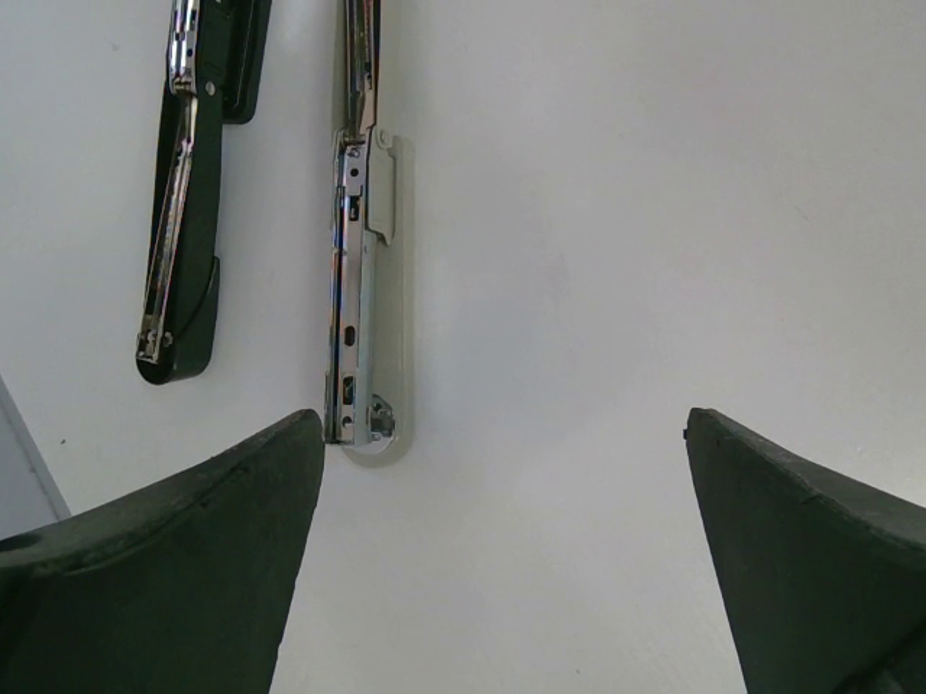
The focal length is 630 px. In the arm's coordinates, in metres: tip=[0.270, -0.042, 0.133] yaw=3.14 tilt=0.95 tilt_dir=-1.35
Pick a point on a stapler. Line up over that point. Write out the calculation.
Stapler: pixel (216, 42)
Spot straight below the gripper: (593, 400)
Offset right in the image ~ -0.170 m
Offset up in the image ~ 0.169 m
Image right, in the arm's axes = (cos(yaw), sin(yaw)) = (cos(3.14), sin(3.14)) = (-1.000, 0.002)
Image up, in the arm's axes = (-sin(yaw), cos(yaw)) = (-0.002, -1.000)
Move = offset right * image right + offset up * image up = -0.170 * (-1.000, 0.002) + 0.169 * (-0.002, -1.000) = (0.170, -0.169) m
Target = tip + move = (0.270, -0.042) + (0.170, -0.169) = (0.440, -0.211) m
Length of the move = sqrt(0.170**2 + (-0.169)**2) = 0.240 m
Lined up before the move (within 0.02 m)? 0.240 >= 0.02, so no
